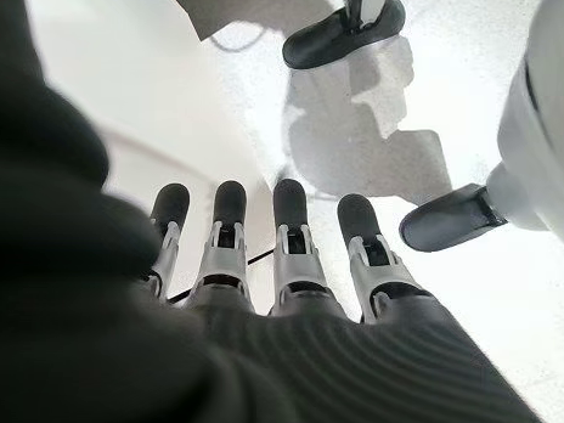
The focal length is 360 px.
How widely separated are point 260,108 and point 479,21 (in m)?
0.326

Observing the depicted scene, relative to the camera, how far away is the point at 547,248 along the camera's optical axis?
53.0 cm

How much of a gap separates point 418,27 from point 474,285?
1.222ft

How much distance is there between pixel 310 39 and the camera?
551 mm

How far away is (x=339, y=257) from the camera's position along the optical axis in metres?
0.569

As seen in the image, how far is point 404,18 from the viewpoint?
1.768 feet

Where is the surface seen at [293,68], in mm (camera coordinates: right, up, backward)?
(18, 230, -580)

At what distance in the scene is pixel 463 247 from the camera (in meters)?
0.545

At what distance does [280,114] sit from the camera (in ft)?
1.918

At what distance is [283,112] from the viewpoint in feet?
1.916

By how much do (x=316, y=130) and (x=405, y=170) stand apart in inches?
5.56

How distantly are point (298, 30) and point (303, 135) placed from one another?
0.167 m

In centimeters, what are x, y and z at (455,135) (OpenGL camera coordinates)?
(23.8, 10.7, -54.4)

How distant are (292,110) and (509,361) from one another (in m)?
0.461

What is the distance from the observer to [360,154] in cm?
56.4

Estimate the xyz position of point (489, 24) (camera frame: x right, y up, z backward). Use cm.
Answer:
(28.3, 25.9, -53.5)

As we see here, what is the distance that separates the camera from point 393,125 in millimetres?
556

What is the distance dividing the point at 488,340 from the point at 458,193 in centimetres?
20.5
